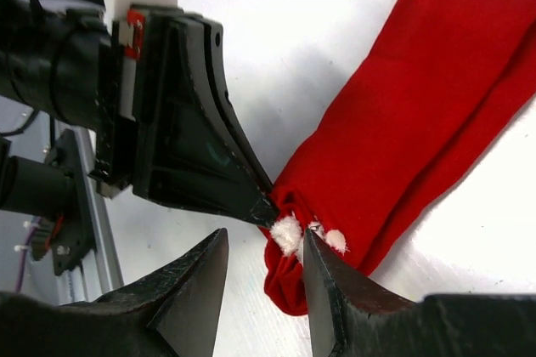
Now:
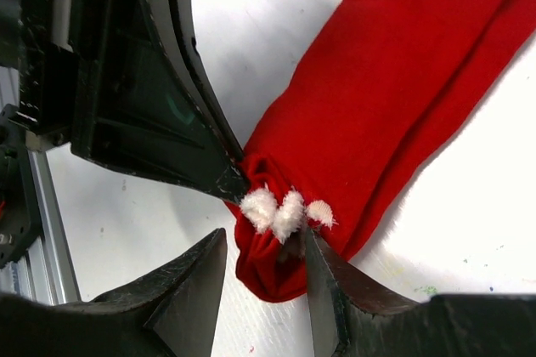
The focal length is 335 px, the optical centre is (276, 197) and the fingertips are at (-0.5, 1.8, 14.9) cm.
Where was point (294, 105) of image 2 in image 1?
[320, 146]
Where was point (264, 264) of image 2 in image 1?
[288, 282]
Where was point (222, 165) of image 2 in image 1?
[254, 197]
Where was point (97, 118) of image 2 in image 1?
[153, 167]
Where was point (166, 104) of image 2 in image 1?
[207, 151]
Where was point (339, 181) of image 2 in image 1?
[353, 215]
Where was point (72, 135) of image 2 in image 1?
[133, 180]
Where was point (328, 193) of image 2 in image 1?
[343, 225]
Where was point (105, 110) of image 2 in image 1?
[159, 159]
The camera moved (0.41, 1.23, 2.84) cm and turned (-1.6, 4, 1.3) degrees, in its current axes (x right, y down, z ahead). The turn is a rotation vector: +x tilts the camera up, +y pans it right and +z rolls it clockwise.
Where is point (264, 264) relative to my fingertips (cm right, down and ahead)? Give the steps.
In image 1: (288, 282)
Lens distortion: small
Corrected for the turn = (288, 282) rotated by (1.6, -4, -1.3) degrees = (266, 272)
Parallax in y = 272 − 264 = 8 px, too small to triangulate
Depth ≈ 14.5 cm
Right of the camera = (x − centre x) × depth ÷ focal length = (264 − 276) × 14.5 ÷ 335 = -0.5 cm
Down from the camera = (y − centre y) × depth ÷ focal length = (264 − 197) × 14.5 ÷ 335 = 2.9 cm
Offset = (right, down, depth) − fingertips = (-0.5, 2.9, 14.5) − (-0.5, 1.8, 14.9) = (0.0, 1.1, -0.4) cm
Between the fingers? yes
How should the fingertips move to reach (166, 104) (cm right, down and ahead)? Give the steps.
In image 1: (207, 151)
Lens distortion: small
Corrected for the turn = (207, 151) rotated by (1.6, -4, -1.3) degrees = (181, 142)
Parallax in y = 142 − 104 = 38 px
Pixels from centre = 142 − 197 = -55 px
Depth = (focal length × move down − pixels from centre × move ahead) ÷ parallax = (335 × 1.23 − (-55) × 2.84) ÷ 38 = (412.05 − (-156.2)) ÷ 38 = 568.25 ÷ 38 = 15.0 cm
Right of the camera = (x − centre x) × depth ÷ focal length = (166 − 276) × 15.0 ÷ 335 = -4.9 cm
Down from the camera = (y − centre y) × depth ÷ focal length = (104 − 197) × 15.0 ÷ 335 = -4.2 cm
Offset = (right, down, depth) − fingertips = (-4.9, -4.2, 15.0) − (-0.5, 1.8, 14.9) = (-4.4, -6.0, 0.1) cm
Between the fingers? no
